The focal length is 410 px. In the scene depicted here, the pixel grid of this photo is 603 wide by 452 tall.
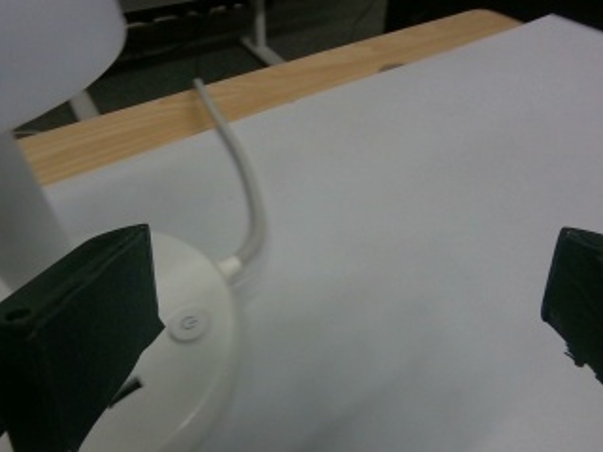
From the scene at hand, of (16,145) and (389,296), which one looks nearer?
(16,145)

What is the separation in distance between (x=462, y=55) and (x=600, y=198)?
8.50 inches

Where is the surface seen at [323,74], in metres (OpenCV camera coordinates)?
(0.023, -0.155, 0.417)

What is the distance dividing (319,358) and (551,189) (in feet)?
0.684

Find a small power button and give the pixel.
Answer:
[185, 322]

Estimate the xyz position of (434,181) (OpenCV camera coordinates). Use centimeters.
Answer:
(9.3, -3.1, 28.2)

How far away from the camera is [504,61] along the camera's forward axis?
1.361 ft

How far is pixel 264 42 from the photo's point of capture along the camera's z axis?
168.8 centimetres

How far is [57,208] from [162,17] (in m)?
1.758

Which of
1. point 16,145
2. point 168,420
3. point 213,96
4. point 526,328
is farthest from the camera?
point 213,96

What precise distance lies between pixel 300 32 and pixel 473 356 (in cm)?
188.8

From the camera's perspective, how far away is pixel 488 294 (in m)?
0.220

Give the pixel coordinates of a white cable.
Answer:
(253, 200)

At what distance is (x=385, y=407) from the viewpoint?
6.99 inches

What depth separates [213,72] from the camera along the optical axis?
1613 millimetres

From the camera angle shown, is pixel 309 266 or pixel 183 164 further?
pixel 183 164

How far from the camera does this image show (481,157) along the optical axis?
303 mm

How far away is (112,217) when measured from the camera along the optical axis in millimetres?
250

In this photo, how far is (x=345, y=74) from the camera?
41.9 centimetres
